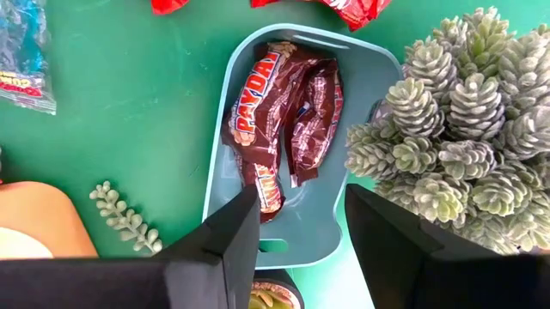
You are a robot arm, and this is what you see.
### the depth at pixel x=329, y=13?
approximately 0.189 m

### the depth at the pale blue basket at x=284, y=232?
approximately 0.225 m

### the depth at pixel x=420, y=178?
approximately 0.140 m

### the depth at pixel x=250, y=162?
approximately 0.197 m

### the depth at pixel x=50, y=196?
approximately 0.178 m

